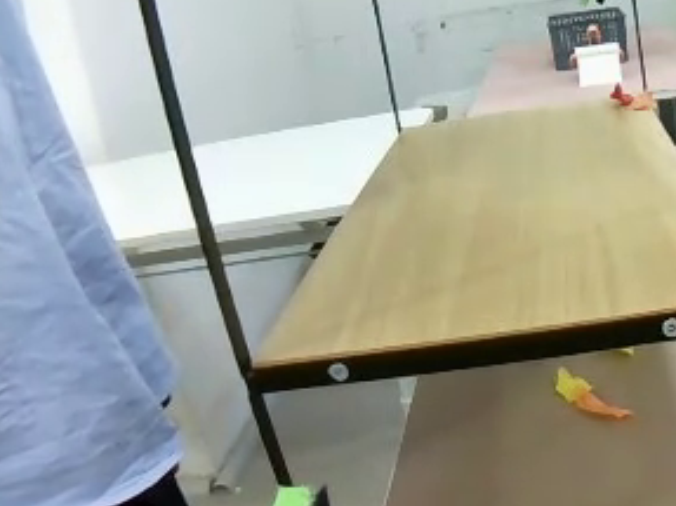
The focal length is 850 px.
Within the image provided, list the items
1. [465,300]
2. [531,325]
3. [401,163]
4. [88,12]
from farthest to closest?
1. [88,12]
2. [401,163]
3. [465,300]
4. [531,325]

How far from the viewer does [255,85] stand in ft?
9.54

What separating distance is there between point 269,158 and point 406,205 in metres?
1.05

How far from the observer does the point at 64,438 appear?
516 mm

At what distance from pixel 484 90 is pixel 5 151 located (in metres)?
1.76

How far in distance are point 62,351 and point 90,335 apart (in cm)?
2.9

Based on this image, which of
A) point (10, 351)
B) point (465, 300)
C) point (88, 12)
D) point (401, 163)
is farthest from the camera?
point (88, 12)

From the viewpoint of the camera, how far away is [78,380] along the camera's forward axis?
532mm

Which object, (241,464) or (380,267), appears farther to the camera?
(241,464)

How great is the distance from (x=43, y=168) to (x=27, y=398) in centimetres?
17.7

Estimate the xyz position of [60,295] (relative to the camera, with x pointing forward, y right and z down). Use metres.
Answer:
(0.530, -0.180, 0.026)

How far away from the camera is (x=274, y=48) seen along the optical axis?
3125 millimetres

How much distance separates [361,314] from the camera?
354 mm

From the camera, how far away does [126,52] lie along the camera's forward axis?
2.06 meters

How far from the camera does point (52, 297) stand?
0.53 m

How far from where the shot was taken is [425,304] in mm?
348

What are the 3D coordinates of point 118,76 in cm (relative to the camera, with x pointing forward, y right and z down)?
(201.7, -54.6, -42.5)

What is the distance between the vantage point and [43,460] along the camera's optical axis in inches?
19.73

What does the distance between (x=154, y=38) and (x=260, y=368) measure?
13.3 centimetres

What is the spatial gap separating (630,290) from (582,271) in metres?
0.03

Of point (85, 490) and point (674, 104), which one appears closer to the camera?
point (85, 490)

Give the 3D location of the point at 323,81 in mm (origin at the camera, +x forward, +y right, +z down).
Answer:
(3530, -73, -719)

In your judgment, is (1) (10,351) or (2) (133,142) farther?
(2) (133,142)
